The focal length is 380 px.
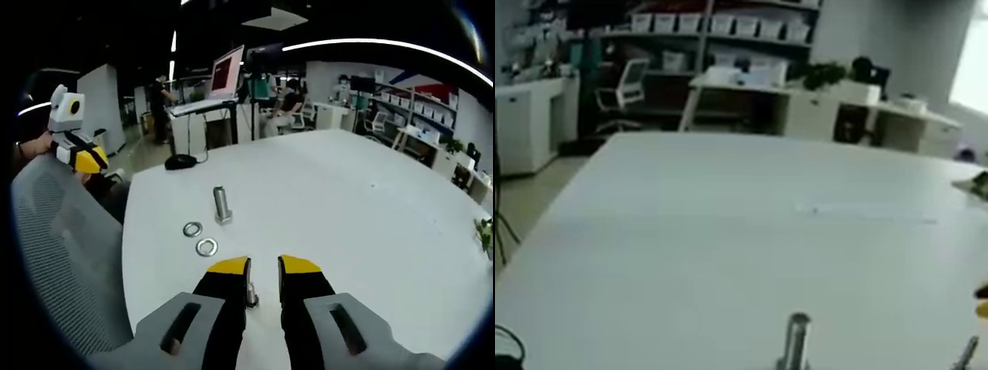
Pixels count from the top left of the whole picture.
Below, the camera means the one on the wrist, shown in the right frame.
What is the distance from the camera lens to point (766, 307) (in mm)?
403

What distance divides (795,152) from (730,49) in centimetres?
466.1

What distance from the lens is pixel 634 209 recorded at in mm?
631

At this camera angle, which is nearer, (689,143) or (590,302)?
(590,302)

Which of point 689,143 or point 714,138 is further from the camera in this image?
point 714,138

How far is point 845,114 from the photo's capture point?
158.37 inches

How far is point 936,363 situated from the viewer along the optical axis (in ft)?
1.039

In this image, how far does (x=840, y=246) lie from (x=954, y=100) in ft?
14.217

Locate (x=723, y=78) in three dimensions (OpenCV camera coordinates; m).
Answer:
(-0.198, -0.933, 3.282)

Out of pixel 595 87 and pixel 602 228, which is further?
pixel 595 87

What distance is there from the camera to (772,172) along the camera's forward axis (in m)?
0.875

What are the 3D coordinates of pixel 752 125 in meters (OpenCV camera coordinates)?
(0.104, -0.708, 4.549)

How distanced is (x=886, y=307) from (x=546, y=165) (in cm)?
372.3

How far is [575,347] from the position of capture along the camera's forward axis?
0.331 meters

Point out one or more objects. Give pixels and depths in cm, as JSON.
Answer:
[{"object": "round-cornered worktop", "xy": [671, 260], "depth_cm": 48.5}, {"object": "threaded stud", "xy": [795, 345], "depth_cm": 28.8}]

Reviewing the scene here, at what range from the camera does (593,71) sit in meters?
4.035

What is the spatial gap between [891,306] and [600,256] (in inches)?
15.04

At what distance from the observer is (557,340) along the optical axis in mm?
338
